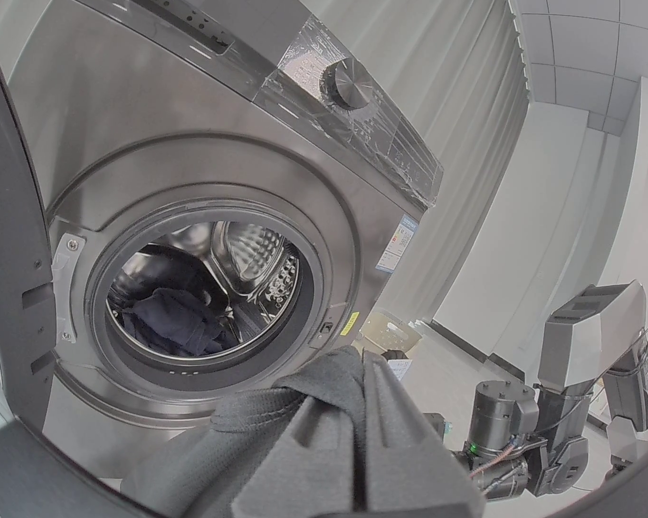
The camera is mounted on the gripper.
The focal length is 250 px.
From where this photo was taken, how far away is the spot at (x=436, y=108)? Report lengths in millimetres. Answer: 1044
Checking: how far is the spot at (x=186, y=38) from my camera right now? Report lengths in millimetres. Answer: 141
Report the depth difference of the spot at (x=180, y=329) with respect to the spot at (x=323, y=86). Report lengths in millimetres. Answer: 242
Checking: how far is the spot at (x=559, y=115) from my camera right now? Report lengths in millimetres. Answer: 1656
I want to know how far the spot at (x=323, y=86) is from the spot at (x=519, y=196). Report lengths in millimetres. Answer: 2636
